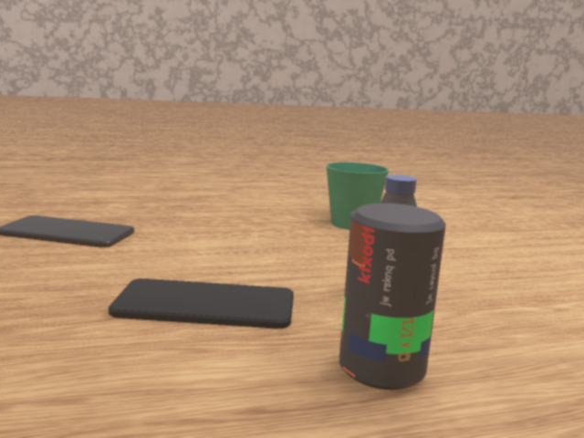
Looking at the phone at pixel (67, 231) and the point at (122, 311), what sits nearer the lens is the point at (122, 311).
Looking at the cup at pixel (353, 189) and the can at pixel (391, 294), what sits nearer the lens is the can.
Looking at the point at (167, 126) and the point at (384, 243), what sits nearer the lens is the point at (384, 243).
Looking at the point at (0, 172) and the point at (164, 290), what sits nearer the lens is the point at (164, 290).
